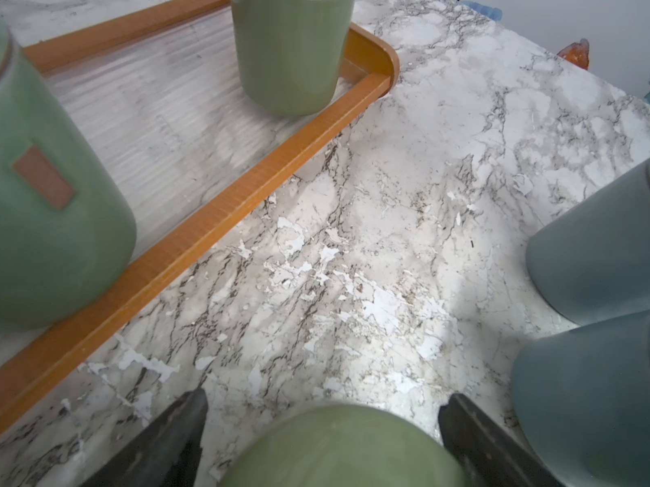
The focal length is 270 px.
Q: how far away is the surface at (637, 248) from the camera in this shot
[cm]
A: 15.4
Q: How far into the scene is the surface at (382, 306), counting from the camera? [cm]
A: 17.7
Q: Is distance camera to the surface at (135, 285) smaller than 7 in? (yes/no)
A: yes
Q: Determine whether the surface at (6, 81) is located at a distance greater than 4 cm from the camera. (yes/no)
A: yes
